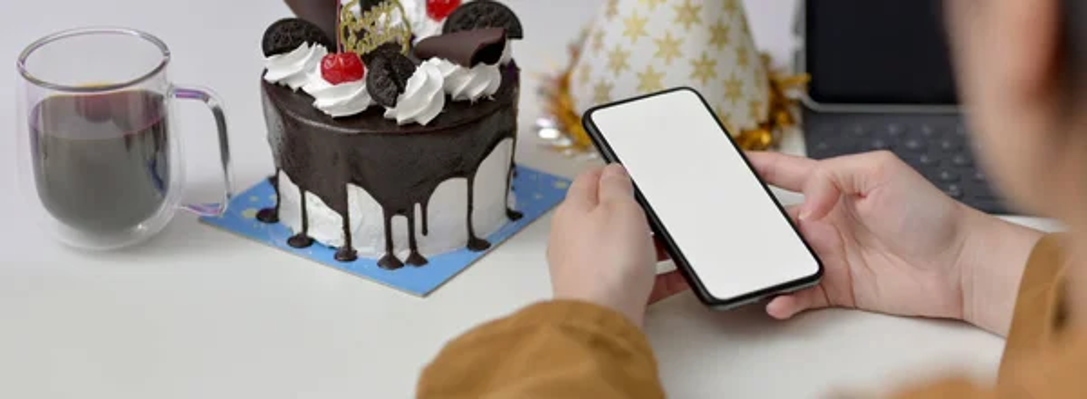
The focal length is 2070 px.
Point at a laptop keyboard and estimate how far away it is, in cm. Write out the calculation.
Position in the image: (910, 145)
Edge pixels: (805, 115), (1010, 211)
Size in pixels = sqrt((1010 - 805)**2 + (211 - 115)**2) = 226 px
True size ~ 15.4 cm
Depth = focal length * true size / size in pixels = 2070 * 15.4 / 226 = 141.1 cm
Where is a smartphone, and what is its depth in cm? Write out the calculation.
Position in the image: (703, 198)
Edge pixels: (622, 102), (783, 292)
Size in pixels = sqrt((783 - 622)**2 + (292 - 102)**2) = 249 px
True size ~ 14.9 cm
Depth = focal length * true size / size in pixels = 2070 * 14.9 / 249 = 123.9 cm
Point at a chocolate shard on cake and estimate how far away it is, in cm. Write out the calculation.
Position in the image: (464, 46)
Edge pixels: (415, 49), (504, 44)
Size in pixels = sqrt((504 - 415)**2 + (49 - 44)**2) = 89 px
True size ~ 5.4 cm
Depth = focal length * true size / size in pixels = 2070 * 5.4 / 89 = 125.6 cm
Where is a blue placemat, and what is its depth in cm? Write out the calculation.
Position in the image: (408, 276)
Edge pixels: (205, 222), (564, 196)
Size in pixels = sqrt((564 - 205)**2 + (222 - 196)**2) = 360 px
True size ~ 23.0 cm
Depth = focal length * true size / size in pixels = 2070 * 23.0 / 360 = 132.2 cm
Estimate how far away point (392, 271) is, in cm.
126.7
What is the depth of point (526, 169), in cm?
138.9
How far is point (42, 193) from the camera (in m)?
1.28
